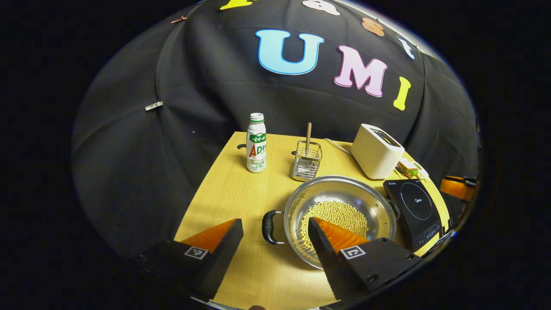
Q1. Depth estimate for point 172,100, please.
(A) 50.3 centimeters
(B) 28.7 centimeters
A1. A

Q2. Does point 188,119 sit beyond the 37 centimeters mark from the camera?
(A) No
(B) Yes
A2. B

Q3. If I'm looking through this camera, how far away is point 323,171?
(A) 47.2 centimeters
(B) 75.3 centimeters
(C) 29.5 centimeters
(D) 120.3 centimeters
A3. A

